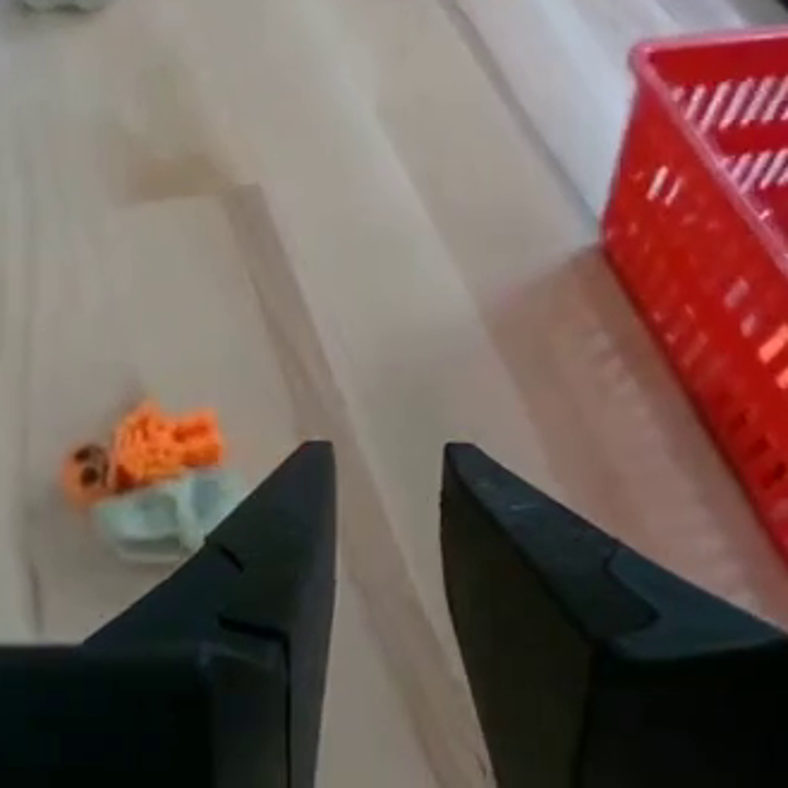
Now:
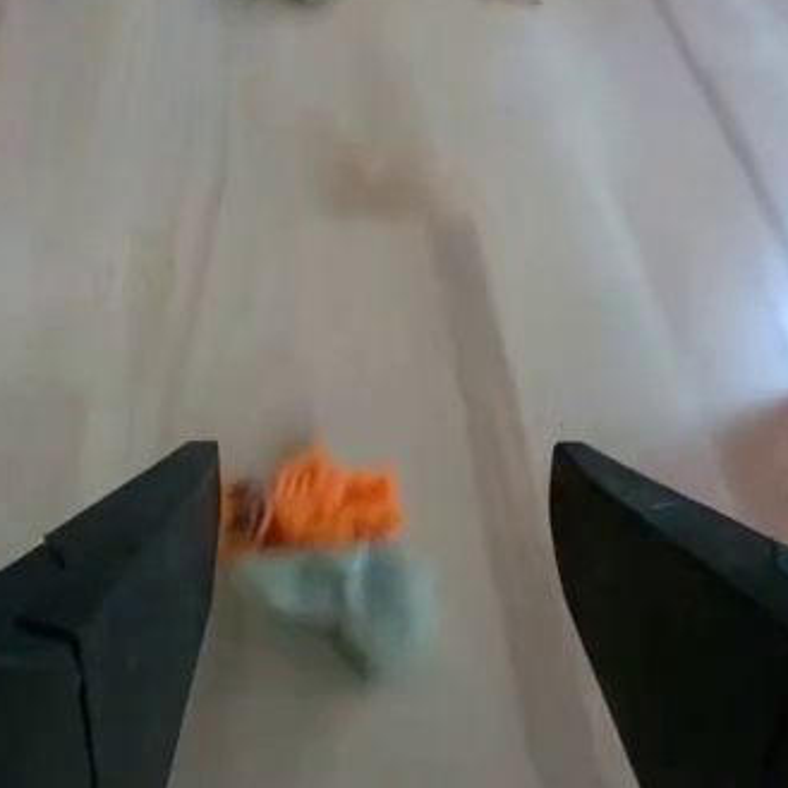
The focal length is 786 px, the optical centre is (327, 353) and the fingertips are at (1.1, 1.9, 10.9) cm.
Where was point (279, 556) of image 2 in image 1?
[123, 497]
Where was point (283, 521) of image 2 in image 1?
[127, 470]
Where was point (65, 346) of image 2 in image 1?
out of view
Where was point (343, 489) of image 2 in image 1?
[171, 433]
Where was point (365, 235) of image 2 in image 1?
[165, 214]
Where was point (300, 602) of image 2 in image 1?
[145, 528]
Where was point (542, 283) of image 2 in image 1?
[327, 223]
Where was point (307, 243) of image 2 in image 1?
[117, 232]
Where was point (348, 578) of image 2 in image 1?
[180, 501]
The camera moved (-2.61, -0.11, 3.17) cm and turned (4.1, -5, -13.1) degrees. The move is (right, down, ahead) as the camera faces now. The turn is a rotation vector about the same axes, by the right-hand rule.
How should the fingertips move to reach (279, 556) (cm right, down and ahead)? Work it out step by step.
In image 1: (123, 497)
Lens distortion: small
With the camera's turn undone = (123, 497) rotated by (-4.1, 5, 13.1) degrees = (159, 510)
Disparity in x = 159 - 279 = -120 px
Pixels from centre = 159 - 327 = -168 px
Depth = (focal length * move right - pixels from centre * move ahead) / disparity = (786 * (-2.61) - (-168) * 3.17) / (-120) = (-2051.46 - (-532.56)) / (-120) = -1518.9 / (-120) = 12.7 cm
Right of the camera = (x - centre x) * depth / focal length = (279 - 327) * 12.7 / 786 = -0.8 cm
Down from the camera = (y - centre y) * depth / focal length = (556 - 353) * 12.7 / 786 = 3.3 cm
Offset = (right, down, depth) - fingertips = (-0.8, 3.3, 12.7) - (1.1, 1.9, 10.9) = (-1.9, 1.4, 1.8) cm
Between the fingers? no
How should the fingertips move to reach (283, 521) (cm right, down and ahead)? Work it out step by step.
In image 1: (127, 470)
Lens distortion: small
With the camera's turn undone = (127, 470) rotated by (-4.1, 5, 13.1) degrees = (169, 484)
Disparity in x = 169 - 283 = -114 px
Pixels from centre = 169 - 327 = -158 px
Depth = (focal length * move right - pixels from centre * move ahead) / disparity = (786 * (-2.61) - (-158) * 3.17) / (-114) = (-2051.46 - (-500.86)) / (-114) = -1550.6 / (-114) = 13.6 cm
Right of the camera = (x - centre x) * depth / focal length = (283 - 327) * 13.6 / 786 = -0.8 cm
Down from the camera = (y - centre y) * depth / focal length = (521 - 353) * 13.6 / 786 = 2.9 cm
Offset = (right, down, depth) - fingertips = (-0.8, 2.9, 13.6) - (1.1, 1.9, 10.9) = (-1.9, 1.0, 2.7) cm
Between the fingers? no
